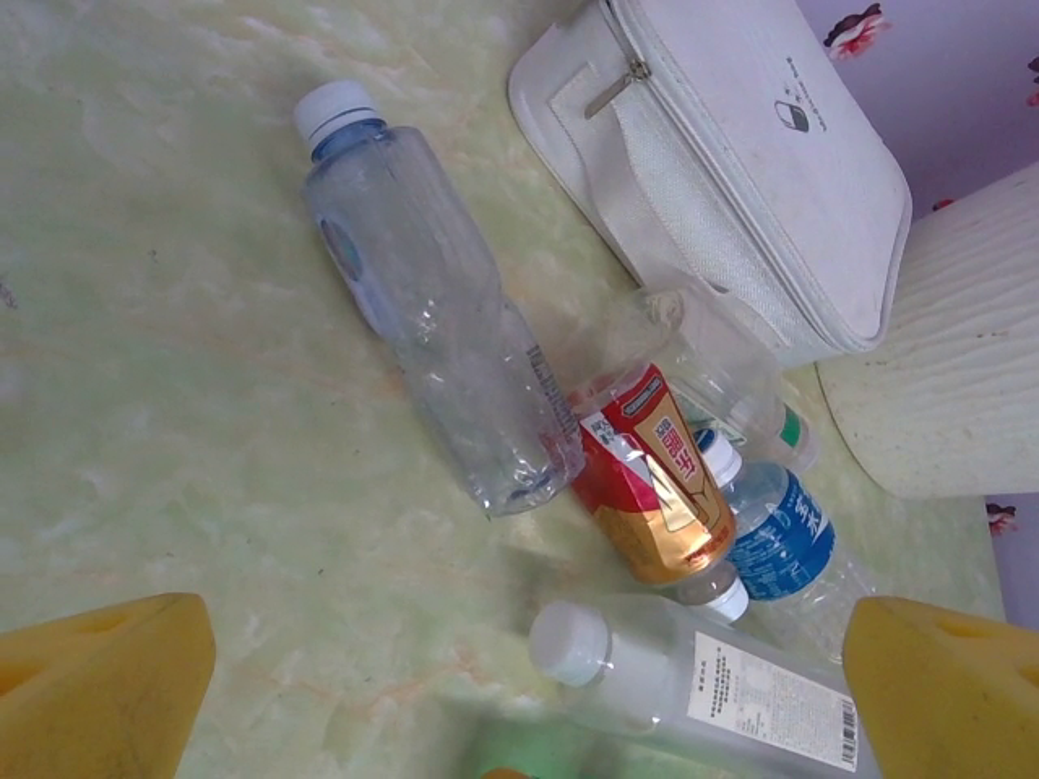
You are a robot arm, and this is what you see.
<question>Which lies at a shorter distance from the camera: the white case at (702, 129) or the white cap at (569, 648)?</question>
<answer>white cap</answer>
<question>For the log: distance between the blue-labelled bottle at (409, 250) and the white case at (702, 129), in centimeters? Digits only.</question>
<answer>16.6</answer>
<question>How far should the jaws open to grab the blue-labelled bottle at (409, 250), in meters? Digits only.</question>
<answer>0.055</answer>
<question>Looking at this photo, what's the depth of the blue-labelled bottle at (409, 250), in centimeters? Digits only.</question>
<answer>23.6</answer>
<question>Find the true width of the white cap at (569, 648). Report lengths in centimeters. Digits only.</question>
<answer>3.1</answer>
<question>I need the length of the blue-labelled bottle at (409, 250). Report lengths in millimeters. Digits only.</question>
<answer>182</answer>
